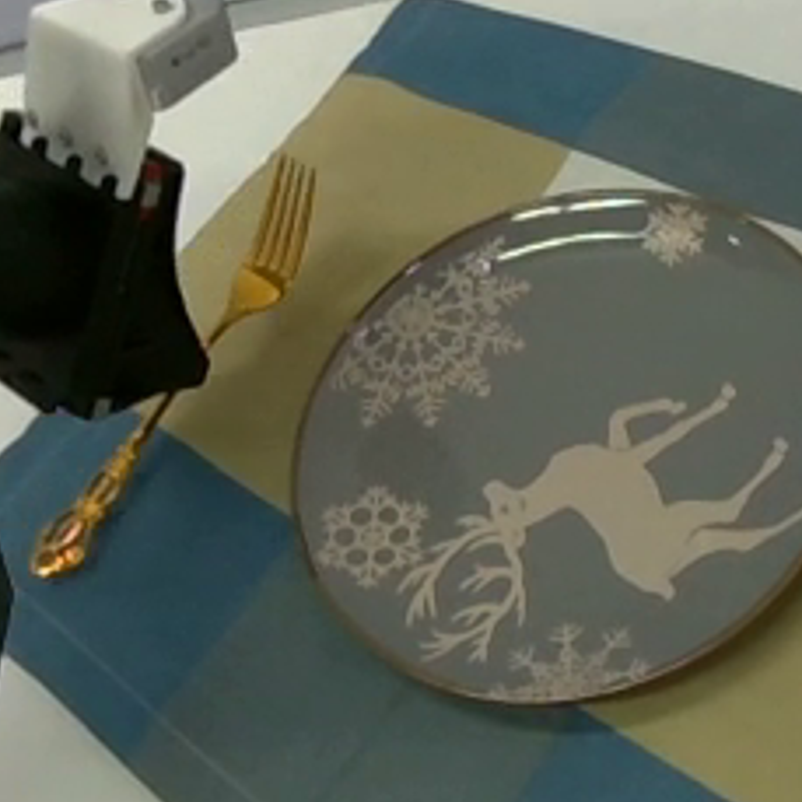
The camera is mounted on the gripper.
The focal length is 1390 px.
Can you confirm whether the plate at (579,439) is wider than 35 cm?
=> no
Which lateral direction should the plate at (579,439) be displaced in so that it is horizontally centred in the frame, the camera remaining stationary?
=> left
